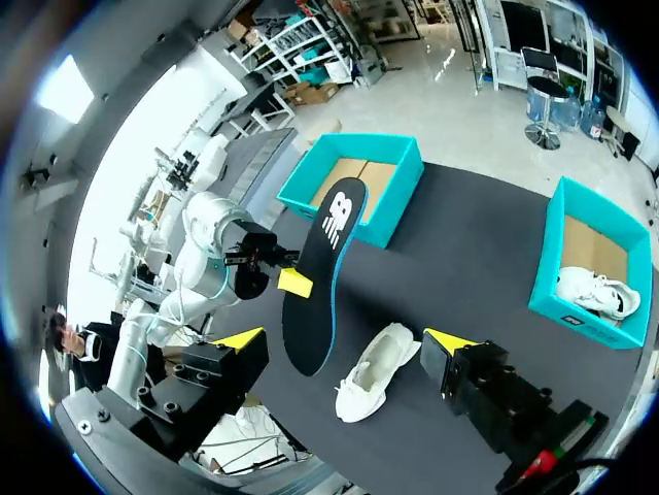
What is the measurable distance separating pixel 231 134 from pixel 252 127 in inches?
18.99

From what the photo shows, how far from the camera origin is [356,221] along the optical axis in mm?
213

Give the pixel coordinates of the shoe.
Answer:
[376, 372]

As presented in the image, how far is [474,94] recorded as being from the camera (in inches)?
62.41

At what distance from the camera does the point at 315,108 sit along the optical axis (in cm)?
284.3

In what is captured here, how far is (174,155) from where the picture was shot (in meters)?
2.504

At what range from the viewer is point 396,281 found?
541mm

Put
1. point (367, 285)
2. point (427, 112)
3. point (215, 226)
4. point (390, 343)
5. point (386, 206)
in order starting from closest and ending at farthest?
point (215, 226) → point (390, 343) → point (386, 206) → point (367, 285) → point (427, 112)

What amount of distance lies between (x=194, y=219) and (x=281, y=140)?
3.407 ft

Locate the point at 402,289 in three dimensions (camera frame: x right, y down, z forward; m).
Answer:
(0.141, 0.088, 0.526)

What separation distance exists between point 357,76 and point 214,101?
7.871 ft

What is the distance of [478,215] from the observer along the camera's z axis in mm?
493

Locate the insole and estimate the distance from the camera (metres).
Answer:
(320,268), 0.238 metres

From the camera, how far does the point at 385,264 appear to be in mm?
572

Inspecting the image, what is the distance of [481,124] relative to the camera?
1.439 m

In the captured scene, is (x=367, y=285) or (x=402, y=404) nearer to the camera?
(x=402, y=404)

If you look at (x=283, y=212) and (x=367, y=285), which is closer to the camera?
(x=367, y=285)

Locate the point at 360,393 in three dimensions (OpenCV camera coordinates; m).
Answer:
(0.030, 0.277, 0.366)

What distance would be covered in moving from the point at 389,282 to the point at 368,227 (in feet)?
0.530
